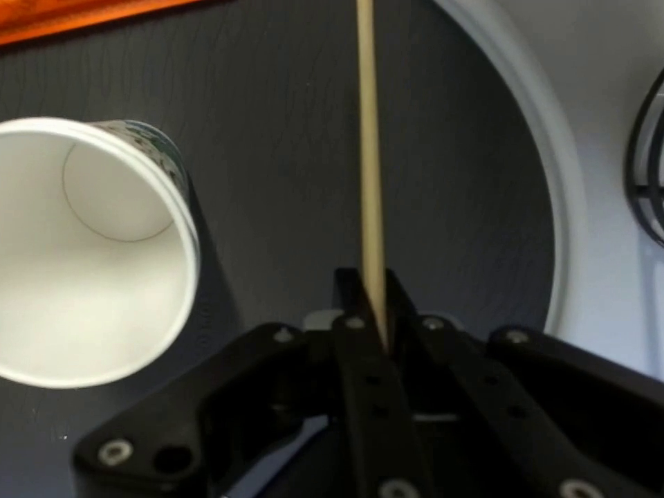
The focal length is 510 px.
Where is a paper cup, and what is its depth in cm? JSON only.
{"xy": [47, 243], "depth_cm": 21.6}
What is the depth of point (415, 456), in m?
0.075
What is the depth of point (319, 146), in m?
0.268
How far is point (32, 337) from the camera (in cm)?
17.6
